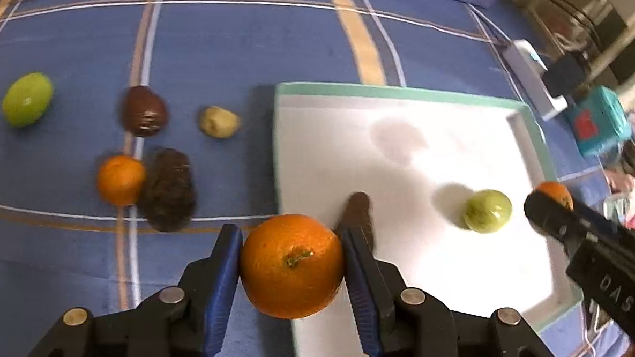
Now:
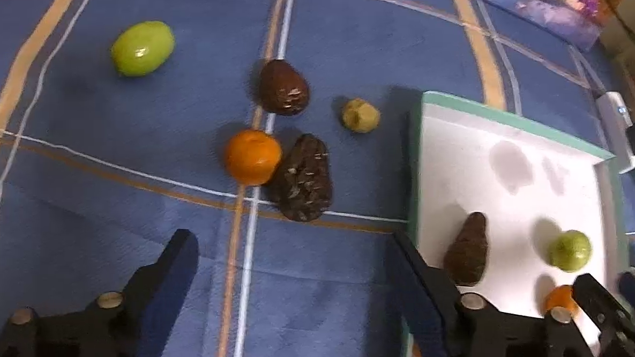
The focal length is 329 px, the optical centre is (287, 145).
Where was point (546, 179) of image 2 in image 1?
[446, 144]
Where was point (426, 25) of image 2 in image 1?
[292, 19]
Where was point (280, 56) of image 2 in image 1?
[143, 81]
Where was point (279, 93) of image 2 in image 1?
[136, 117]
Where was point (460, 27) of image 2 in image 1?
[331, 11]
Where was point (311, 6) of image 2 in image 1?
[174, 26]
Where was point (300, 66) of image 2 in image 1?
[162, 86]
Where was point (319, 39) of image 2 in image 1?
[180, 56]
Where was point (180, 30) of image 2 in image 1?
[62, 74]
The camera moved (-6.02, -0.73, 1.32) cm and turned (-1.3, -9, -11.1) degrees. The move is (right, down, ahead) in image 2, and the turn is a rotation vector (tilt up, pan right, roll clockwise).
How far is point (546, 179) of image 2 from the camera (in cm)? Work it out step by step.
In image 1: (446, 144)
Lens distortion: too large to triangulate
Depth by eye ≈ 24.6 cm
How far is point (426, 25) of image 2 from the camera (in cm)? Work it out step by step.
In image 1: (292, 19)
Lens distortion: too large to triangulate
Depth by eye ≈ 29.5 cm
